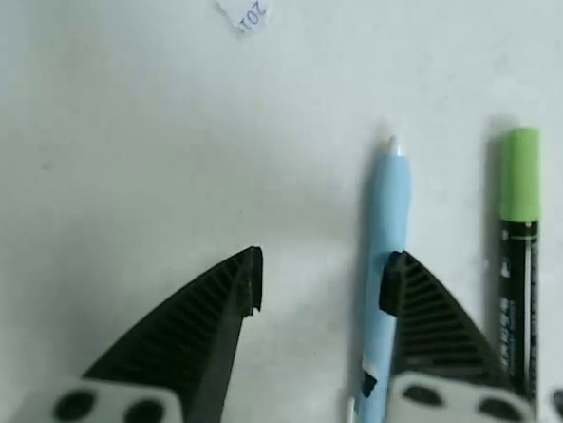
Camera distance of pixel (340, 178)?
=> Roughly 0.158 m.
How far does the camera sit from pixel (179, 14)?
=> Roughly 0.149 m.
how far apart pixel (340, 178) and pixel (179, 14)
=> Roughly 0.081 m.
Compared with pixel (343, 317), is pixel (198, 388) farther from the camera? (yes/no)
=> No.
What's the distance from my viewpoint to pixel (309, 177)?
=> Roughly 0.159 m.
What's the distance from my viewpoint to pixel (272, 70)?
=> Roughly 0.153 m.
Quick one: depth of pixel (550, 254)?
=> Roughly 0.156 m.
How far is pixel (550, 254) located from pixel (309, 177)?
=> Roughly 0.090 m.
